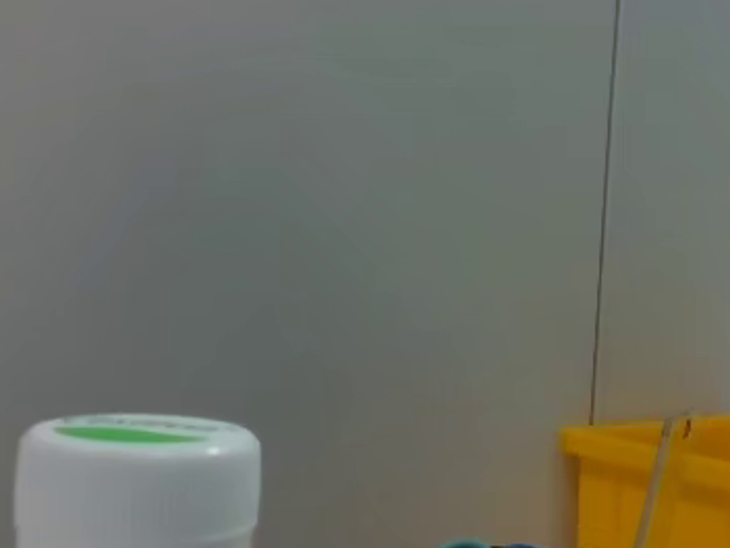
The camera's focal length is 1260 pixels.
What depth does the camera see pixel (577,441) at (millimeters)? No need to be exact. Roughly 587 mm.
how far away is pixel (21,225) from the camera in this shot
Give it in millimeters. No need to be exact. Roughly 430 mm.
For this image, determine the depth of pixel (195,546). Give it in millimeters. No need to be exact. Roughly 152 mm.
How far from the camera would you say pixel (179,461) is (millimeters)? No need to be exact. Roughly 151 mm.
